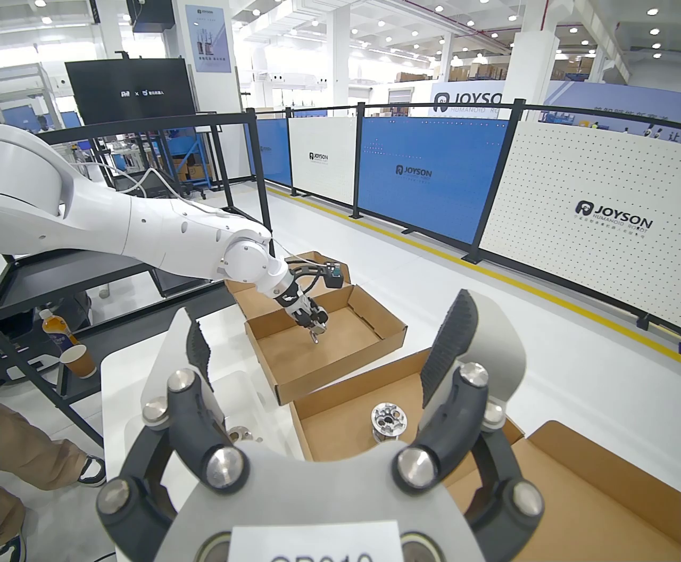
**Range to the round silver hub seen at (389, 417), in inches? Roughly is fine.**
About 17 in.

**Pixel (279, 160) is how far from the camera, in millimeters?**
Around 3346 mm.

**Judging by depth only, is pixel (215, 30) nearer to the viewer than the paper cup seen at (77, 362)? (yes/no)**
No.

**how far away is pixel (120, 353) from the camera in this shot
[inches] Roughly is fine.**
About 23 in from the camera.

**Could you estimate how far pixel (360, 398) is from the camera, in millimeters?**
Around 493 mm.

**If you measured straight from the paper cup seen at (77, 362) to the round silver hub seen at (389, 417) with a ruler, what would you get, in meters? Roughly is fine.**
Roughly 0.71 m.

